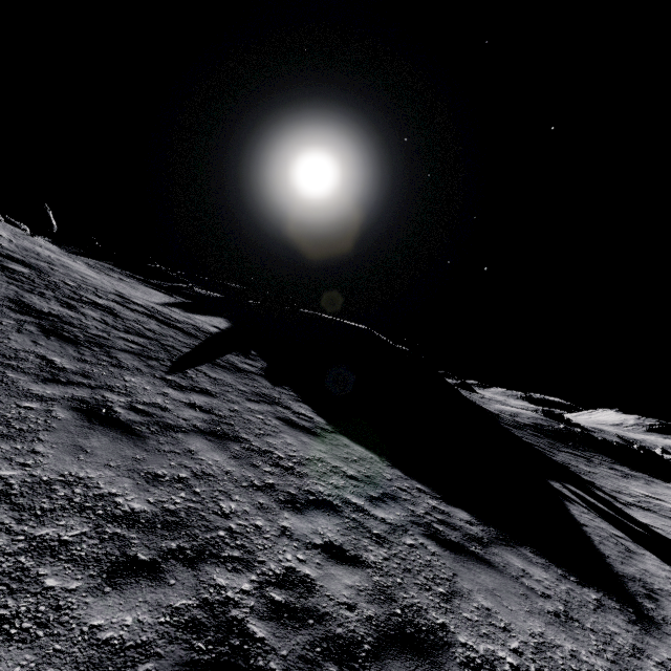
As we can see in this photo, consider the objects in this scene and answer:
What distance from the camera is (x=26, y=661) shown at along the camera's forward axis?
82.3 inches

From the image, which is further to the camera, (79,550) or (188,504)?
(188,504)

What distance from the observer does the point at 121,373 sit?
23.1 ft

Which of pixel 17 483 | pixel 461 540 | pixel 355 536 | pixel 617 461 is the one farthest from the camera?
pixel 617 461

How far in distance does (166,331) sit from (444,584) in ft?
38.3

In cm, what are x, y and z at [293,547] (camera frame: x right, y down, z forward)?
(-51, 254, 402)

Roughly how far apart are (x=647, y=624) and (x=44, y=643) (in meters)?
8.23

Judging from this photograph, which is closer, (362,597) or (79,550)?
(79,550)

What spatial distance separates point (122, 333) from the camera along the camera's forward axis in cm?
995

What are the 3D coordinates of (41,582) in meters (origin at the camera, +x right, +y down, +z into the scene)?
(-2.24, 1.88, 2.56)

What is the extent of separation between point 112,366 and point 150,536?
5.07 m

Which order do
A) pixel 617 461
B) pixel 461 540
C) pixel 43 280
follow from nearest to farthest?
1. pixel 461 540
2. pixel 43 280
3. pixel 617 461

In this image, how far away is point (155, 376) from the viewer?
7668mm

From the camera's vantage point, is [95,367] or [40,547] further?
[95,367]

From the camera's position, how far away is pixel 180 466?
4723 mm

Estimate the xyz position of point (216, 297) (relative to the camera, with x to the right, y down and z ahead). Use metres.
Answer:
(-11.74, -3.77, 33.09)

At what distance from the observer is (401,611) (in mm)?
3697

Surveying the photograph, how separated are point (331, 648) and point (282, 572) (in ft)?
2.79

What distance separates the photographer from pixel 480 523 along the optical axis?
22.5ft

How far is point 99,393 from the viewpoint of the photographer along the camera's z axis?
229 inches

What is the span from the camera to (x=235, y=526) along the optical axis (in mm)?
3979

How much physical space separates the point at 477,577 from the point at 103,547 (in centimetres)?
489

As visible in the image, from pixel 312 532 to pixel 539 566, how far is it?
4520 mm
